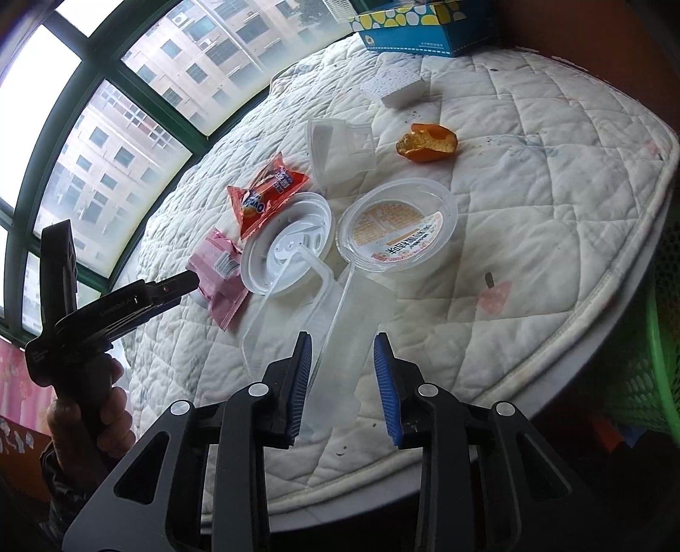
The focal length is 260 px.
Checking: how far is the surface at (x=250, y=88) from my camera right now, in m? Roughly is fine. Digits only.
0.53
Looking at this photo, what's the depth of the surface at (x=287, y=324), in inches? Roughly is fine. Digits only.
8
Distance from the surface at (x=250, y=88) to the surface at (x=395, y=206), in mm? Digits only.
641
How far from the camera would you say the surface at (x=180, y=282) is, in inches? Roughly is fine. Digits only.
8
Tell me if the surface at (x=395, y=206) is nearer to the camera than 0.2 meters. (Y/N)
Y.
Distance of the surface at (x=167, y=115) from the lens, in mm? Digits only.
446
